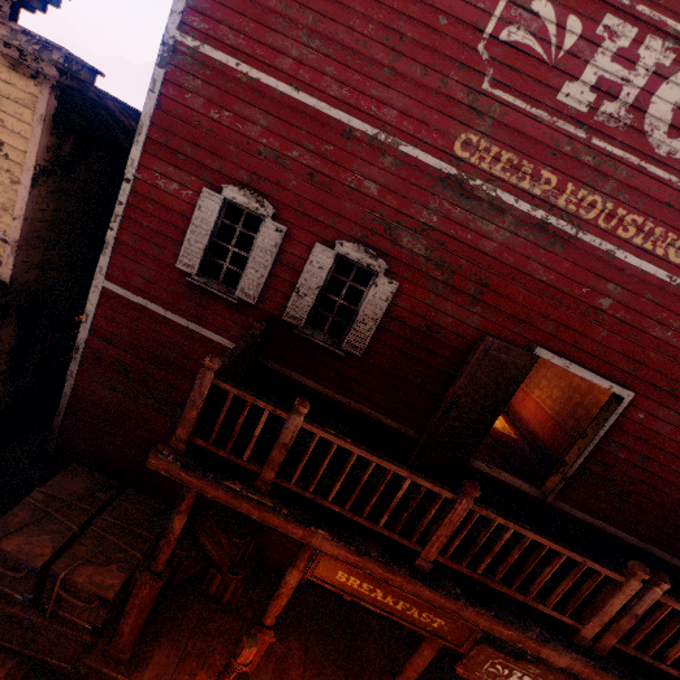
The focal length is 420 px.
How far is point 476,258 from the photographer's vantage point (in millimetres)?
6704

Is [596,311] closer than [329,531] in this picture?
No

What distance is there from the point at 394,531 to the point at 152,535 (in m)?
4.63

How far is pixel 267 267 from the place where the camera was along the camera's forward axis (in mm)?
6859

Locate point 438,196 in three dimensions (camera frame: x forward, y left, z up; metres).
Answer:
(6.52, -1.47, 2.14)

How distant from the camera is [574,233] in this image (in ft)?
21.4

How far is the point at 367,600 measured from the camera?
4456mm

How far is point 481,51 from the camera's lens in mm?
6074

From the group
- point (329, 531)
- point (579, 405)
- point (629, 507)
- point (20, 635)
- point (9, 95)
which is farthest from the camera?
point (579, 405)

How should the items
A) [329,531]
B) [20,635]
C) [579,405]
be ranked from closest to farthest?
[329,531]
[20,635]
[579,405]

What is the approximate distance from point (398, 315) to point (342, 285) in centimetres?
413

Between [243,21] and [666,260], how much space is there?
7084mm

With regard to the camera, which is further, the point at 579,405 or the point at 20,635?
the point at 579,405

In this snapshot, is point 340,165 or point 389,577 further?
point 340,165

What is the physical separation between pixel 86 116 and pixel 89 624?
8702 millimetres

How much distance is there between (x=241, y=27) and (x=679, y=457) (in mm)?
9617

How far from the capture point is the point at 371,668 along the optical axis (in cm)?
732

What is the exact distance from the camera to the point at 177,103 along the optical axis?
6.43 m

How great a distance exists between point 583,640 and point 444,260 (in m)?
5.06

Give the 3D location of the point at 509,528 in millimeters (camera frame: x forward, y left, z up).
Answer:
(4277, -1707, -1930)

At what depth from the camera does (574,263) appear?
6634mm

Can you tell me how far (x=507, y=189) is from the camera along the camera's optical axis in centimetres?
646

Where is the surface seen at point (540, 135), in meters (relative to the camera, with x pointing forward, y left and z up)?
(6.27, -2.81, 2.88)
